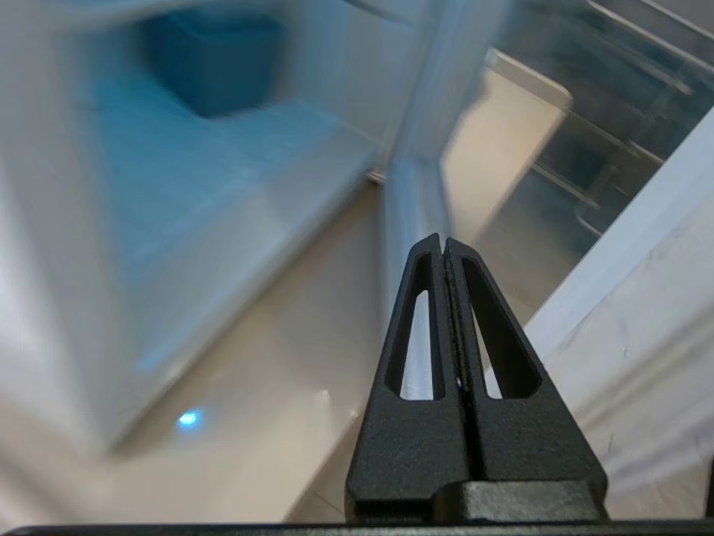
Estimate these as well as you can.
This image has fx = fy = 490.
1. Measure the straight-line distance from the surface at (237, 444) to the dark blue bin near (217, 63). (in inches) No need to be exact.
My estimate is 12 inches.
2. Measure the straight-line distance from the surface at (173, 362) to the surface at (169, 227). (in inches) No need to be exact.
My estimate is 4 inches.
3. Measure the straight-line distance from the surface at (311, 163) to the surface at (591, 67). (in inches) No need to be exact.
My estimate is 55 inches.
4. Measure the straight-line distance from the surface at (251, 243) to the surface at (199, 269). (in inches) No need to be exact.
My estimate is 2 inches.
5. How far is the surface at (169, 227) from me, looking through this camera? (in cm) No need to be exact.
It's roughly 36 centimetres from the lens.
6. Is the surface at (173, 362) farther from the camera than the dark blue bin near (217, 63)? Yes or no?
no
